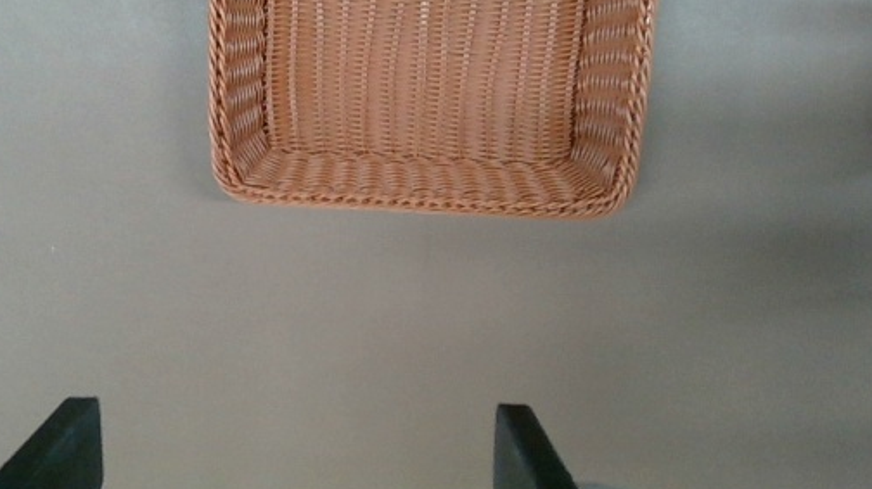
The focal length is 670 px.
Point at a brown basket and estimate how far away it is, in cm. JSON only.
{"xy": [423, 50], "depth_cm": 58.7}
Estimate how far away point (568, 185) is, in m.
0.57
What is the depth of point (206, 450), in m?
0.67
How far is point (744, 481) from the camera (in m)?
0.67
